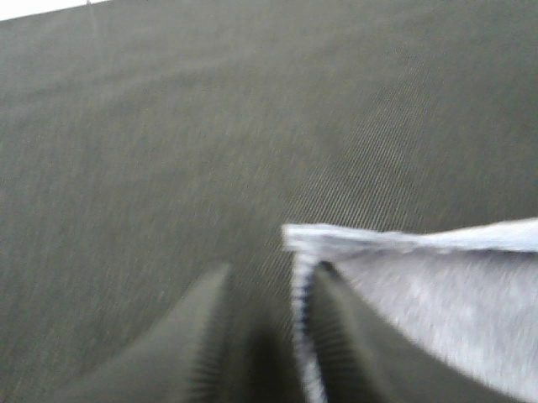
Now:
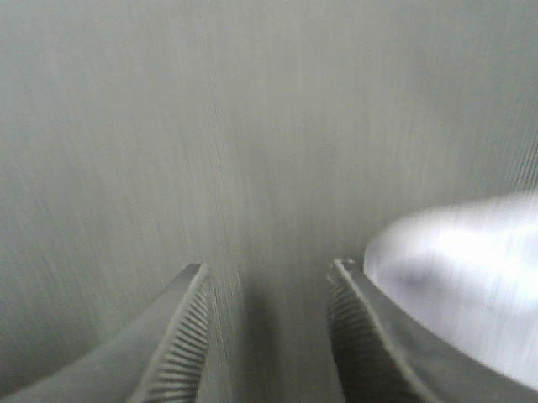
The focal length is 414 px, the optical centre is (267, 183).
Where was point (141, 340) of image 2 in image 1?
on the gripper
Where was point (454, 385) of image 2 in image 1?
on the gripper
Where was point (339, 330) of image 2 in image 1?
on the gripper
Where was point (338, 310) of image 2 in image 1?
on the gripper
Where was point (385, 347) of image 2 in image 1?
on the gripper
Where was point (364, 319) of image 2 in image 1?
on the gripper
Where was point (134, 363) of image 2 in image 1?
on the gripper
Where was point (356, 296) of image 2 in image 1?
on the gripper
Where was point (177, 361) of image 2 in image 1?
on the gripper
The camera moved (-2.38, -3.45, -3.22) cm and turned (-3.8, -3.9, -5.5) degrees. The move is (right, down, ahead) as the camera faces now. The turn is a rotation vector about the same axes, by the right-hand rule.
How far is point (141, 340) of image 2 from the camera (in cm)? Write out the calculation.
In image 1: it moves with the camera, so can't triangulate
Depth ≈ 7.8 cm
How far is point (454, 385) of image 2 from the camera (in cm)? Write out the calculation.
In image 1: it moves with the camera, so can't triangulate
Depth ≈ 6.3 cm
